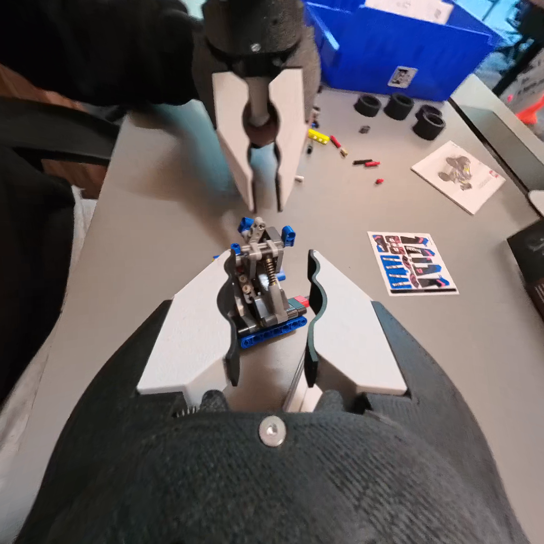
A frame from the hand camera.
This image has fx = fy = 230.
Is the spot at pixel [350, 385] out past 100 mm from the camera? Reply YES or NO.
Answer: NO.
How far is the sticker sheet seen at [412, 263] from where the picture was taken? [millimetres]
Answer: Around 251 mm.
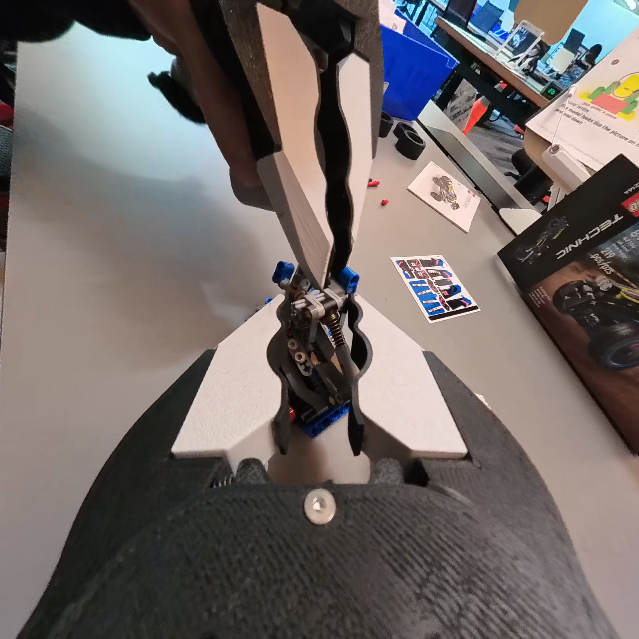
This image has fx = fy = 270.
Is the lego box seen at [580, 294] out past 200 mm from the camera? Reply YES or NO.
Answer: YES.
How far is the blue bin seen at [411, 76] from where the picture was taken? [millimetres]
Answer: Around 450 mm.
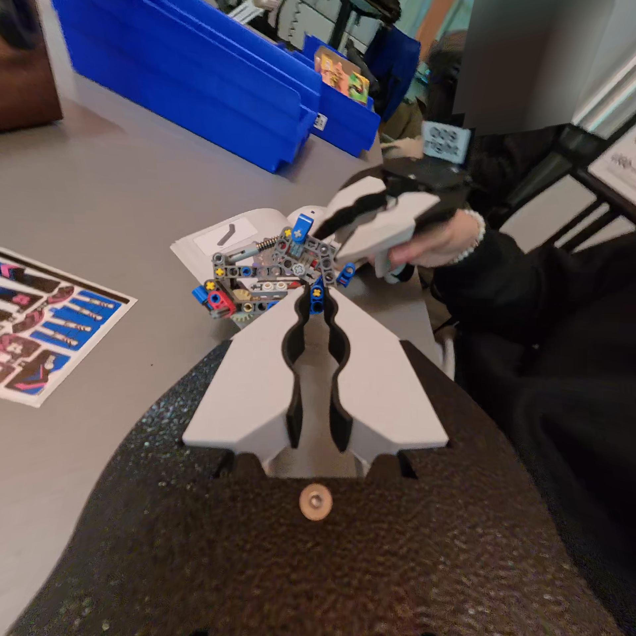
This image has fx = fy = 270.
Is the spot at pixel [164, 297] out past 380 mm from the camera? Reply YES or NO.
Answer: NO.
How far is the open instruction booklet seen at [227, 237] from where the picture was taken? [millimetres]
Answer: Around 242 mm.
